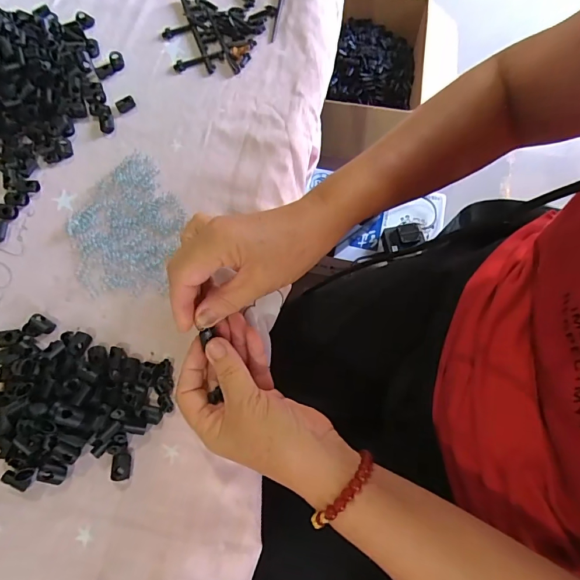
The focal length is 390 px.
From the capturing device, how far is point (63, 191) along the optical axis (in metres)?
0.408

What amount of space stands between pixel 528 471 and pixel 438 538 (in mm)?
101

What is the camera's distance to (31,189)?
1.336 feet

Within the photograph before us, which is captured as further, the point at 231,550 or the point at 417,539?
the point at 231,550

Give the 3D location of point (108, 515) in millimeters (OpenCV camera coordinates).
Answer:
(-144, 179, 313)

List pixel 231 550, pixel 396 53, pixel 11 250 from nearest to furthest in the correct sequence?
pixel 231 550 < pixel 11 250 < pixel 396 53

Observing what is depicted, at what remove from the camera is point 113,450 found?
1.047 ft

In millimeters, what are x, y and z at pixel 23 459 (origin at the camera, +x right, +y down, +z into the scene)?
(-213, 135, 315)

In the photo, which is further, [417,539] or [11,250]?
[11,250]

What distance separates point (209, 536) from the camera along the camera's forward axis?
304 millimetres

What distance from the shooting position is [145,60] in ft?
1.534

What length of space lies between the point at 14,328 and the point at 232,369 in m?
0.223

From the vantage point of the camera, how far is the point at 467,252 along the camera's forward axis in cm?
42.4

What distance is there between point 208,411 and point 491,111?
0.323 metres

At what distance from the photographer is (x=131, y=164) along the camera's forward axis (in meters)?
0.415

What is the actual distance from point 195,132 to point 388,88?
0.712 m

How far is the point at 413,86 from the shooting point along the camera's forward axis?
3.185ft

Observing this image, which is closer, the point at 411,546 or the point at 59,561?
the point at 411,546

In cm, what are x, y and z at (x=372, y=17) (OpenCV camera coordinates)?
(21.6, -71.5, 103.4)

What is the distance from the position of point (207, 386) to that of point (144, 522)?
0.373 ft

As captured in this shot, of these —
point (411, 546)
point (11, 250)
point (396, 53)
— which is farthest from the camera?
point (396, 53)

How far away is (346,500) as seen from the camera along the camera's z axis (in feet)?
0.841

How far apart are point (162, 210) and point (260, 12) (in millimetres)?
285
